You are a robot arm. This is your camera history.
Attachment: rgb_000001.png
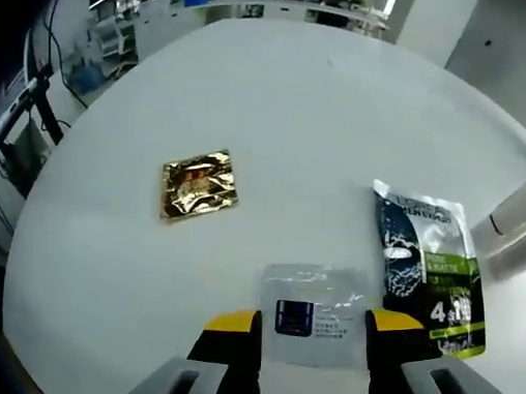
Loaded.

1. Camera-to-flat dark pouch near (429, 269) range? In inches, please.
It's 4.9 in away.
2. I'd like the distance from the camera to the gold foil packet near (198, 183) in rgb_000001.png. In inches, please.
Estimated at 7.0 in.
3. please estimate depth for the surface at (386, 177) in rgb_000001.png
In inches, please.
About 7.2 in.
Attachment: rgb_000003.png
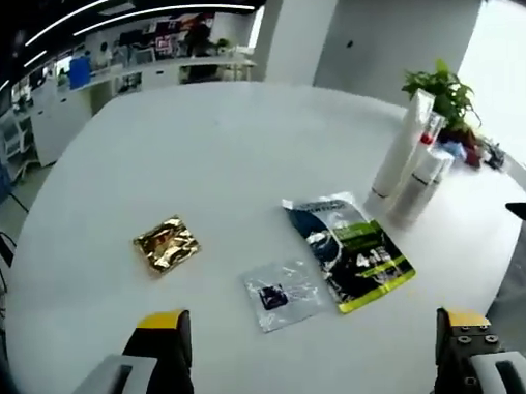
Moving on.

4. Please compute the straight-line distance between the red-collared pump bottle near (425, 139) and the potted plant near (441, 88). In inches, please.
29.9 in or so.
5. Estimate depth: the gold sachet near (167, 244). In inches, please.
Depth: 8.6 in.
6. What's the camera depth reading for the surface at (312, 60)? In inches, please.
I'd estimate 95.1 in.
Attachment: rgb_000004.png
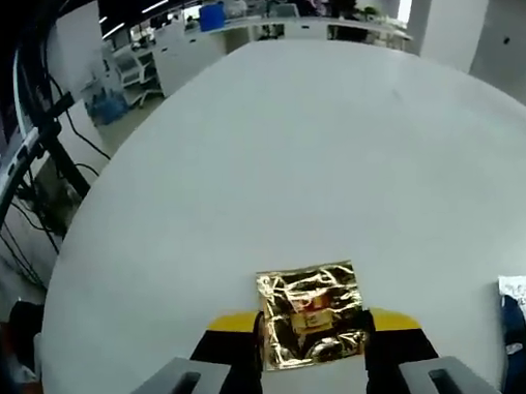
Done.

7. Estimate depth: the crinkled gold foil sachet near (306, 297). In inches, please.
That's 4.7 in.
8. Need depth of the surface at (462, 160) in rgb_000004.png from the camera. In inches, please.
Around 7.1 in.
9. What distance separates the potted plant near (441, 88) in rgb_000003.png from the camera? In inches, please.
The potted plant near (441, 88) in rgb_000003.png sits about 24.3 in away.
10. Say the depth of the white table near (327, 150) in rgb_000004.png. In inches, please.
I'd say 8.3 in.
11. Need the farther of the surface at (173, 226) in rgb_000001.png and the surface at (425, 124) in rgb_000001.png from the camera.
That would be the surface at (425, 124) in rgb_000001.png.
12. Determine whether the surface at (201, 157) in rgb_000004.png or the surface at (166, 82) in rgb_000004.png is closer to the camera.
The surface at (201, 157) in rgb_000004.png is closer to the camera.
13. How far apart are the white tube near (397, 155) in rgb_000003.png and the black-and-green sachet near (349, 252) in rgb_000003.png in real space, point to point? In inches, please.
About 5.3 in apart.
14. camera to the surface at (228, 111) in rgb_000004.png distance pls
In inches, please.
I'd estimate 11.6 in.
